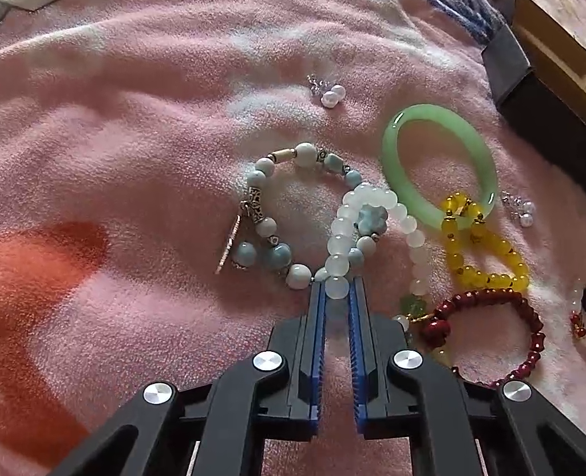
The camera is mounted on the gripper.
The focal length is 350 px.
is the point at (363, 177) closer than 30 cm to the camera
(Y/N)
Y.
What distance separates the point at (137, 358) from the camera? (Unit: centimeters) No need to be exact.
About 11 cm.
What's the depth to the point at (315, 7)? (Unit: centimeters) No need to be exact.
About 19 cm.
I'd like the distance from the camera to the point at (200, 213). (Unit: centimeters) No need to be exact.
About 13 cm.
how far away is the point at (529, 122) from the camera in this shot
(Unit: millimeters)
About 185 mm.
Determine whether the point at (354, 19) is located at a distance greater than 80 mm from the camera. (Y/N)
Y.
